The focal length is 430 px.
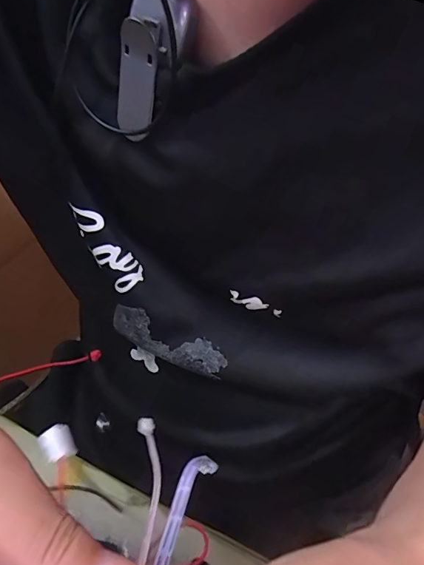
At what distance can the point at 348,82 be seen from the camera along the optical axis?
16.5 cm

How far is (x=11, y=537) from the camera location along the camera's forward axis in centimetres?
10.9

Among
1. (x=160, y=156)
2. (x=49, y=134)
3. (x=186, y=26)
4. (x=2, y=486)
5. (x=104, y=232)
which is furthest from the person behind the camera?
(x=104, y=232)

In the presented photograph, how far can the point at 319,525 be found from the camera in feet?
1.17

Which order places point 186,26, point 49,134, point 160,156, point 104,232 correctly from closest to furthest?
point 186,26 < point 160,156 < point 49,134 < point 104,232

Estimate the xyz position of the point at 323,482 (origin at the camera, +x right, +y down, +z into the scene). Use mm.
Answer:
(93, 167, 356)

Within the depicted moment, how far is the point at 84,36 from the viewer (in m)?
0.17

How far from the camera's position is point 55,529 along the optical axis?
0.378 feet

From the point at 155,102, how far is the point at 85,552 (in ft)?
0.51

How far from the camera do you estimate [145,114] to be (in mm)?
172

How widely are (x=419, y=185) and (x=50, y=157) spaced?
0.569 feet

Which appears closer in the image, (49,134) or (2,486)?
(2,486)

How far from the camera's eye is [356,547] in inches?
6.39

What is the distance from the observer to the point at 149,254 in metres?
0.23

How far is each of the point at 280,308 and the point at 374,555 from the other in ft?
0.38

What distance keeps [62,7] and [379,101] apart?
135 mm

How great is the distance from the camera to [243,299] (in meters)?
0.23

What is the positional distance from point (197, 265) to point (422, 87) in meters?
0.13

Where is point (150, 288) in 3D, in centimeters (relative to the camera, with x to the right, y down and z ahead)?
(-3.5, 0.3, 24.2)

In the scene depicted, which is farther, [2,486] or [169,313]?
[169,313]

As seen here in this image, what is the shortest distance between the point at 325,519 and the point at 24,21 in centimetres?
39.9

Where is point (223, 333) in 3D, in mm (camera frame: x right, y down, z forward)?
(6, 30, 250)

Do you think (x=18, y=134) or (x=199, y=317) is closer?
(x=18, y=134)
